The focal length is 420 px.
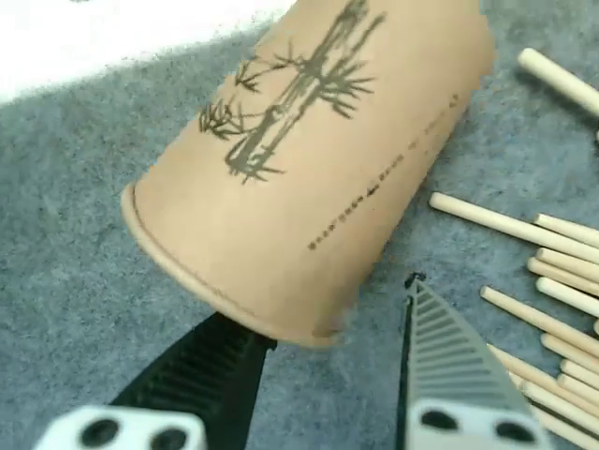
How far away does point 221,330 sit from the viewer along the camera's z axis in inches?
4.24

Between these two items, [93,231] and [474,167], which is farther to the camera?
[93,231]

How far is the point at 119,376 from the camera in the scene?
20.0 centimetres

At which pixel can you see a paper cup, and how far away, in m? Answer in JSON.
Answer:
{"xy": [309, 159], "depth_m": 0.096}

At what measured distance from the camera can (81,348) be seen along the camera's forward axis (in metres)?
0.200

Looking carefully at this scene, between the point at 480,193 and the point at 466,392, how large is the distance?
0.293 feet

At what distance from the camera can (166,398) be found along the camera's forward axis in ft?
0.274

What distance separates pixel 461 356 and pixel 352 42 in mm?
74

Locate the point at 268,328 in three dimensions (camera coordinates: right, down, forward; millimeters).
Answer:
(-8, 25, 102)

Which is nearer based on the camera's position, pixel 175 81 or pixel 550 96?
pixel 550 96

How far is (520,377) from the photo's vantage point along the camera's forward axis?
0.539 ft

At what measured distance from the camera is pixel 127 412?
7.7 cm

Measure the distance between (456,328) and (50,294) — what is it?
17.9cm

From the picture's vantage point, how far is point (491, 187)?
15.2 cm

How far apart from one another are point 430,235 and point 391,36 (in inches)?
3.37

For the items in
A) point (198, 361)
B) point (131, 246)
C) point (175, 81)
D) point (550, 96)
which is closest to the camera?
point (198, 361)

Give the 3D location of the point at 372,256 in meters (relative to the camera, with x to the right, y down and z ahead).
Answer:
(0.019, 0.009, 0.114)

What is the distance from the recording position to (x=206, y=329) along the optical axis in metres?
0.107
